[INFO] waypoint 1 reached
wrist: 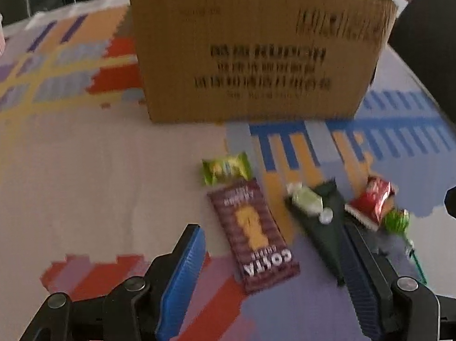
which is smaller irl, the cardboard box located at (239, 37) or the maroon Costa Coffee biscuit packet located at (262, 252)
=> maroon Costa Coffee biscuit packet
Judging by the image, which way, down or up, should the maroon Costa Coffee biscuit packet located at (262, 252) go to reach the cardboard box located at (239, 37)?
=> up
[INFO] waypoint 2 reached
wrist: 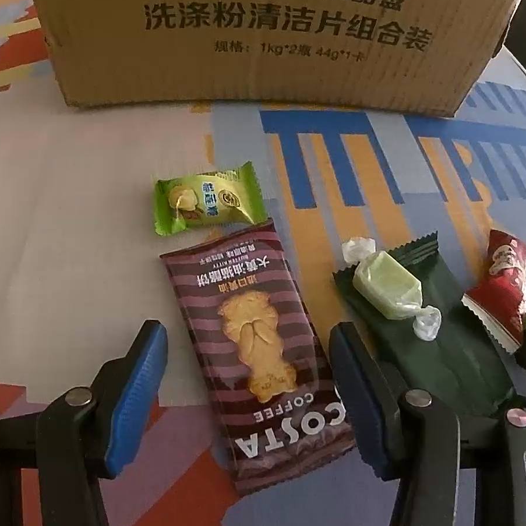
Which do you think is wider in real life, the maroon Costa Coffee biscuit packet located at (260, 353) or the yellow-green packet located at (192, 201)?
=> maroon Costa Coffee biscuit packet
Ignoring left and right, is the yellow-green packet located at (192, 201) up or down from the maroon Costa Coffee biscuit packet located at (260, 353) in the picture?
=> up
